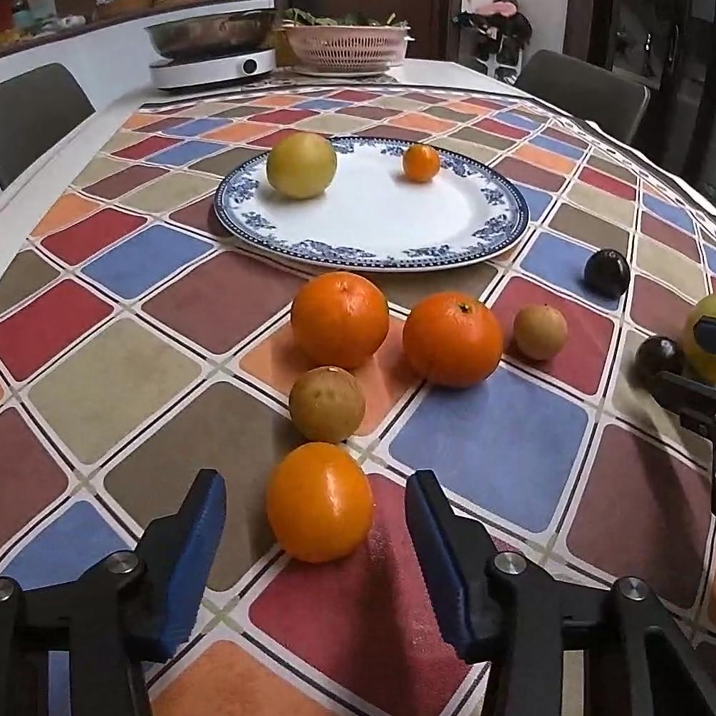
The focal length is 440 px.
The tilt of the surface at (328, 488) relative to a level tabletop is 16°.
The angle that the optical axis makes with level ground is 46°.
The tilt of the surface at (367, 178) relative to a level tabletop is 2°.
